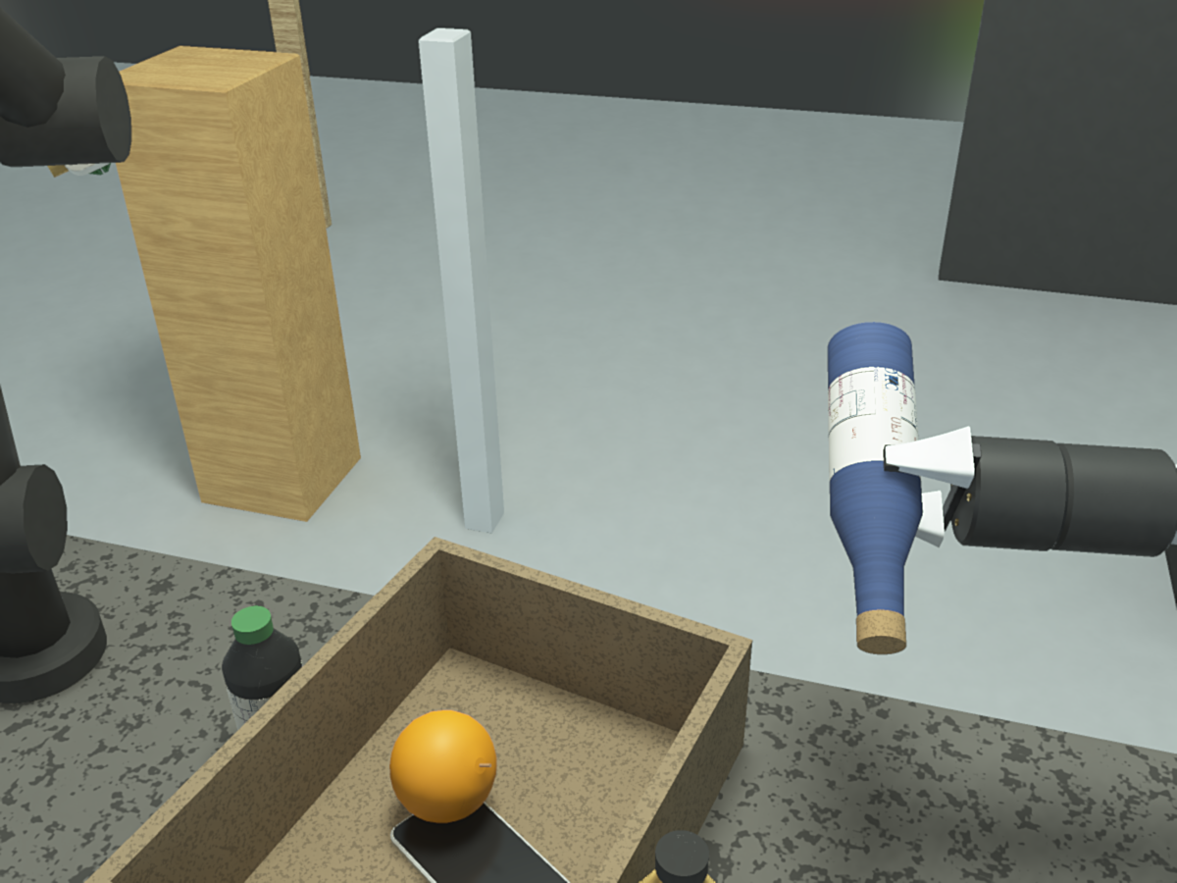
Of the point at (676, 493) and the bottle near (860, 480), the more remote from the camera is the point at (676, 493).
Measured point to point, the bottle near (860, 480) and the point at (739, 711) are 10.4 in apart.
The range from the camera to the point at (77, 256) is 147.9 in.
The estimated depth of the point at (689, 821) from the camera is 32.7 in.
